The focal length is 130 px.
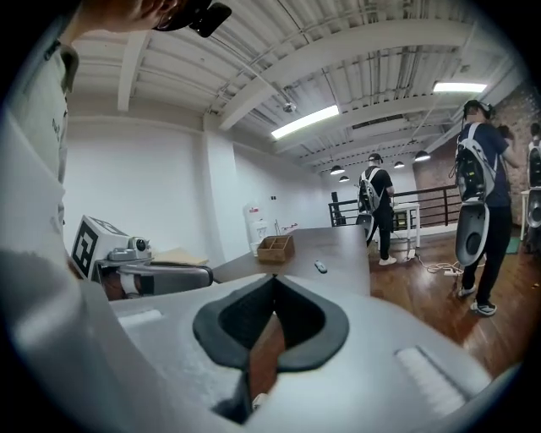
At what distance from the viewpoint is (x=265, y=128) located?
8.103 ft

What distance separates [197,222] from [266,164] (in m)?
2.136

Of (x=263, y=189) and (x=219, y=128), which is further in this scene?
(x=263, y=189)

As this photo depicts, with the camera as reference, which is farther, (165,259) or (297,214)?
(297,214)

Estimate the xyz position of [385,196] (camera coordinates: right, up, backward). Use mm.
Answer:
(1384, 213, -1256)

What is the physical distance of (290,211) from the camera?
362.8 cm

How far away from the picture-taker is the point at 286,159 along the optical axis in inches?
151.20

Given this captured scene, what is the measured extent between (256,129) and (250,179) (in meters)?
1.131

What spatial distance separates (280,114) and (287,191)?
2009mm

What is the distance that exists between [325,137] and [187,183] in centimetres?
357.1

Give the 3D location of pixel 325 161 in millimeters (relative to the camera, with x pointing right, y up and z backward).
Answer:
(2099, 2083, -4701)

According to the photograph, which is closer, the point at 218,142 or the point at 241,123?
the point at 218,142

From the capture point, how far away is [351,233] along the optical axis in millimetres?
881

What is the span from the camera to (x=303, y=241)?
0.960 metres

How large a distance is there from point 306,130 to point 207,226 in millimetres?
2864

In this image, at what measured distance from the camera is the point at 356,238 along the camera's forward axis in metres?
0.771

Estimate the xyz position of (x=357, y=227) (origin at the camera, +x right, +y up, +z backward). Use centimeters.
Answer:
(76.8, -11.7, -102.3)

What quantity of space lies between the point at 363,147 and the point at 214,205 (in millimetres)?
4402

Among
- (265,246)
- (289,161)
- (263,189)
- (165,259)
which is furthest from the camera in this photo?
(289,161)

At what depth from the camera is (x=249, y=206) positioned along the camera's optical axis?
2.297m

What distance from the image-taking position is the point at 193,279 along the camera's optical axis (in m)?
0.112

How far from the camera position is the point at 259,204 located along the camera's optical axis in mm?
2360

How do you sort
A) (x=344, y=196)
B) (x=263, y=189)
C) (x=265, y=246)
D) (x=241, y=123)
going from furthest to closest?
1. (x=344, y=196)
2. (x=263, y=189)
3. (x=241, y=123)
4. (x=265, y=246)
